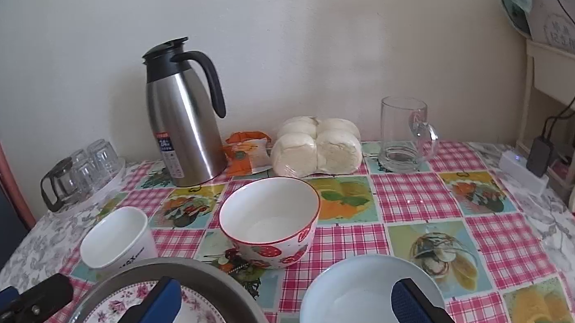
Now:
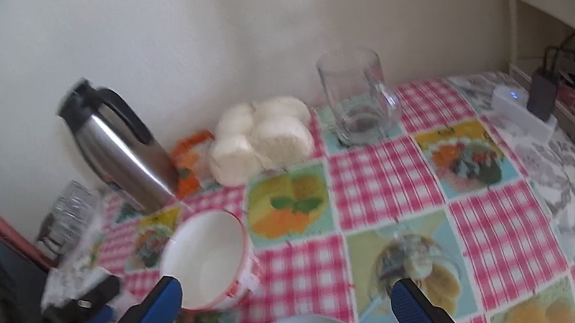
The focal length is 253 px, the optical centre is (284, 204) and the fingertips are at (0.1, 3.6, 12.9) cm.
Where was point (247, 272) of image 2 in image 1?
[310, 232]
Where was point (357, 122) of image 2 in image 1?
[396, 156]
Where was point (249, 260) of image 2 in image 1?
[314, 221]
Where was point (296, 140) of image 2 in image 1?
[354, 151]
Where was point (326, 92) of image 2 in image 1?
[381, 124]
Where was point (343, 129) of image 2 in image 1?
[385, 158]
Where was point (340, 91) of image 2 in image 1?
[394, 125]
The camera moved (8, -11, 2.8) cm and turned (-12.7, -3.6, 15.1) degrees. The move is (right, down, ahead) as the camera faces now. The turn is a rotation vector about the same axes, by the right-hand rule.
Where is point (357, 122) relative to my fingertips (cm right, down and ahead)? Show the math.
In image 1: (396, 156)
Lens distortion: too large to triangulate
Estimated depth ≈ 31.8 cm
Right of the camera ≈ 9.9 cm
Down from the camera ≈ -11.0 cm
From the fingertips = (right, down, depth) - fingertips = (9.9, -11.0, 31.8) - (0.1, 3.6, 12.9) = (9.8, -14.6, 18.9) cm
Between the fingers? no
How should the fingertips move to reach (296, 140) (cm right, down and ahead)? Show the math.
In image 1: (354, 151)
Lens distortion: small
With the camera's turn undone = (354, 151) rotated by (12.7, 3.6, -15.1) degrees = (352, 66)
Disparity in y = 66 - 140 = -74 px
Pixels from centre = 66 - 204 = -138 px
Depth = (focal length × move down - pixels from centre × move ahead) / disparity = (253 × (-11) - (-138) × 2.8) / (-74) = (-2783 - (-386.4)) / (-74) = -2396.6 / (-74) = 32.4 cm
Right of the camera ≈ 1.7 cm
Down from the camera ≈ -8.4 cm
From the fingertips = (right, down, depth) - fingertips = (1.7, -8.4, 32.4) - (0.1, 3.6, 12.9) = (1.6, -12.0, 19.5) cm
Between the fingers? no
